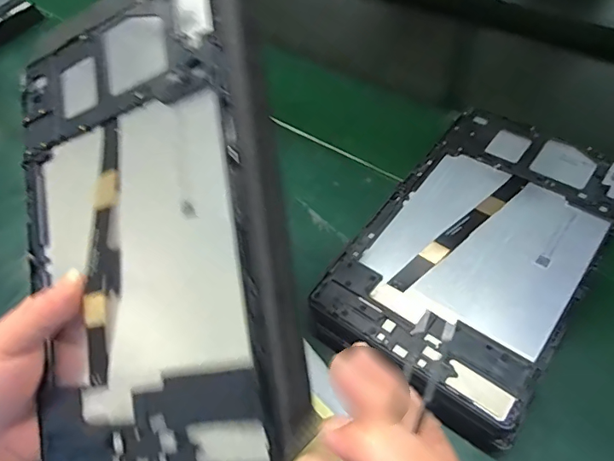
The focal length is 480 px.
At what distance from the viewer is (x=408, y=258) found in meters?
0.35

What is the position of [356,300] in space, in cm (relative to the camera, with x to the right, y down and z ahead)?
(3.5, 4.9, 33.5)

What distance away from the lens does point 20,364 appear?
0.25 metres

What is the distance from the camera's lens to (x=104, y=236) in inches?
9.80

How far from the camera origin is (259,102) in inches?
8.79

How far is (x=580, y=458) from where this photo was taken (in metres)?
0.31

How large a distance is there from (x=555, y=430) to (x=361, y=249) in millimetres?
178

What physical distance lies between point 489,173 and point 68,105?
1.011 ft

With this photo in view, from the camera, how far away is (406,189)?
38.8 cm

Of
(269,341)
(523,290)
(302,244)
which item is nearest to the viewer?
(269,341)

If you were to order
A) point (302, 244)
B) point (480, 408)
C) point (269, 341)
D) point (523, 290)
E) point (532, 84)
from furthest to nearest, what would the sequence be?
point (532, 84) > point (302, 244) > point (523, 290) > point (480, 408) > point (269, 341)

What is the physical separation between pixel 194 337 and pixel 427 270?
188 millimetres

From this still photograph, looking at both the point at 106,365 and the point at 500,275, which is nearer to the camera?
the point at 106,365

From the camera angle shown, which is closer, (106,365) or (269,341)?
(269,341)

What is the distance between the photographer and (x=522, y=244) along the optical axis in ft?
1.14

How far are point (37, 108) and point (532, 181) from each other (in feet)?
1.16

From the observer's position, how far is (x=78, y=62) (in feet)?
0.90

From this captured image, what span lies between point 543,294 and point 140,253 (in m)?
0.26

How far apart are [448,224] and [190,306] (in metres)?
0.22

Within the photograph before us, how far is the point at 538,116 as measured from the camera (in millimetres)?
805

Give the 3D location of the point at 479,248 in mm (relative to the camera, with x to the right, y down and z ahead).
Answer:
(126, 13, 350)

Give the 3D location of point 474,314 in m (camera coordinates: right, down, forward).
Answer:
(0.113, 0.057, 0.320)

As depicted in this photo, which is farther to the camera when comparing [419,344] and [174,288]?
[419,344]
